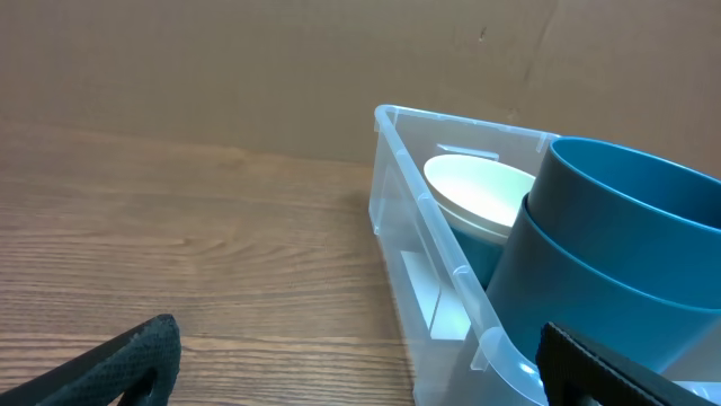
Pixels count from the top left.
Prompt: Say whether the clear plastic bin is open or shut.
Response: open

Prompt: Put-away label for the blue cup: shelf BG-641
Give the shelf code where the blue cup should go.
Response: BG-641

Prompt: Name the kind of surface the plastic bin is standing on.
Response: a brown wood-grain surface

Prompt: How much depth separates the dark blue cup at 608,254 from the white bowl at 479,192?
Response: about 9.9 inches

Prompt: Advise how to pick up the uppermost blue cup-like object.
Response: pinch its rim and lift gently

